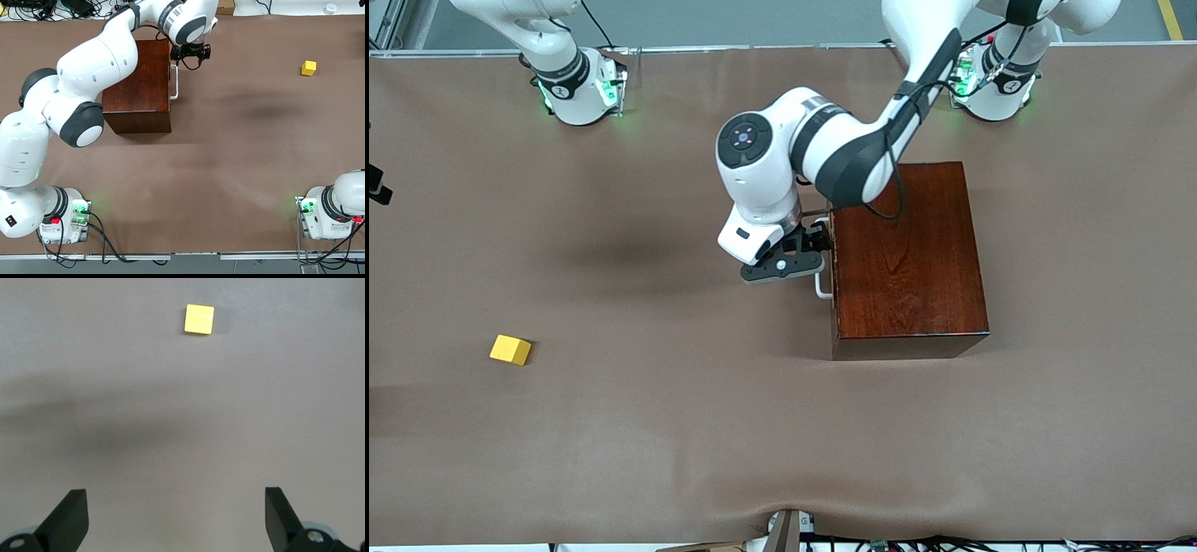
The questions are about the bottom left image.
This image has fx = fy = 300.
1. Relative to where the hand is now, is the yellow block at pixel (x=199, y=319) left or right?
right
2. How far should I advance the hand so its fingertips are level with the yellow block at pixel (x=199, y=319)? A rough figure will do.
0.42 m
